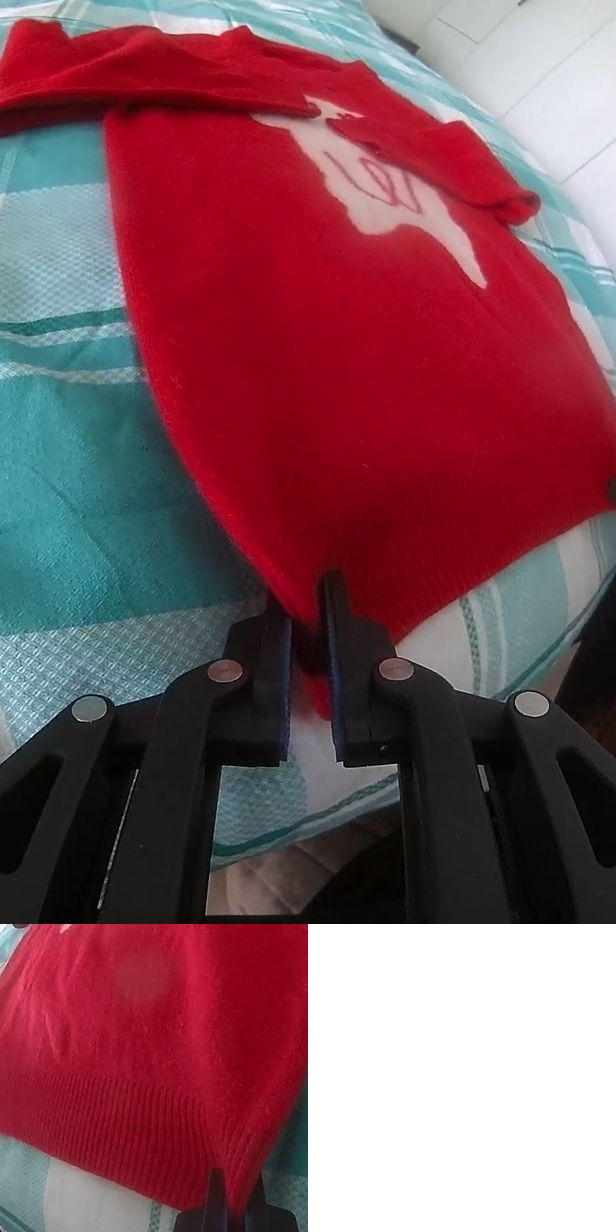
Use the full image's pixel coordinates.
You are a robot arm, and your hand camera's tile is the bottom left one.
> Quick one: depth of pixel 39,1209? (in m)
0.195 meters
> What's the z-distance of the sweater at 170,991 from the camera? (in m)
0.156 meters
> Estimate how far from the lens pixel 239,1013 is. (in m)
0.124 meters
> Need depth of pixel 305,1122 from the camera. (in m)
0.109 meters
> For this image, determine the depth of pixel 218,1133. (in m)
0.117 meters
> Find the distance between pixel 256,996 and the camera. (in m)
0.122 meters
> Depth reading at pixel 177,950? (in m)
0.161 meters
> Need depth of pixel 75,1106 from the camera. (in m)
0.182 meters
